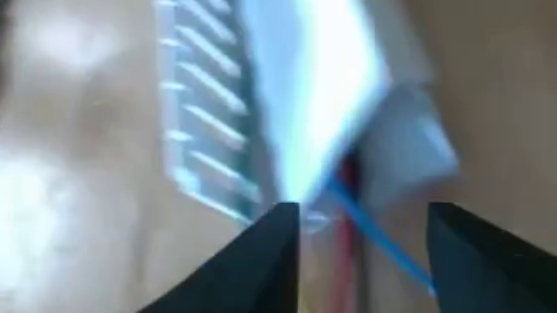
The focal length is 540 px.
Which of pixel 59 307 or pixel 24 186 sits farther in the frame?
pixel 24 186

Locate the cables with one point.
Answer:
[343, 270]

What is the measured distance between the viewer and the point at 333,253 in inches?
5.46

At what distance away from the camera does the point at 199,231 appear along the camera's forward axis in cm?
16.6

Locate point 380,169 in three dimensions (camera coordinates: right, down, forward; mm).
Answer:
(27, 3, 141)

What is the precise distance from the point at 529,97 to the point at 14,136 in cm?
21.3

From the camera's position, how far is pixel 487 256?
0.254 ft

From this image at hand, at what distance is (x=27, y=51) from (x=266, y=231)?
0.229 meters

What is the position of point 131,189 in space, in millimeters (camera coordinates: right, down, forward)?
(-50, 11, 190)

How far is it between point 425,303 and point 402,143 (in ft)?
0.135

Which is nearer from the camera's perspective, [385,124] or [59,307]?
[385,124]

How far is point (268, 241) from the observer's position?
0.085 meters

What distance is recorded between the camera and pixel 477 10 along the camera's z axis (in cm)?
14.4

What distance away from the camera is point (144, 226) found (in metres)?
0.179

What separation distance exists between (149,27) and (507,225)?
0.536 ft

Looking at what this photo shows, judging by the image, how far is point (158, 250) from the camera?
0.172 meters

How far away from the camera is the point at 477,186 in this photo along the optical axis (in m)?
0.126

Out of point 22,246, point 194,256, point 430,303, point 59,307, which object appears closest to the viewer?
point 430,303
